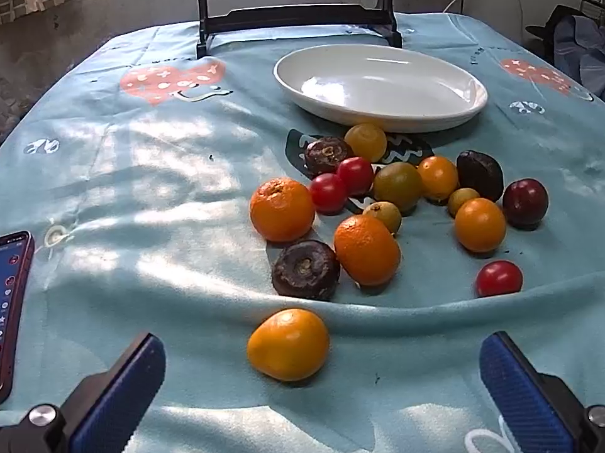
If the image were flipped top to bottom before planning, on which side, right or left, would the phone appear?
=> left
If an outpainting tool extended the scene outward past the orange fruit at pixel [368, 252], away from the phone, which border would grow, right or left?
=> right
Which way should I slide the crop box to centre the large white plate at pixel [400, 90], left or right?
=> right
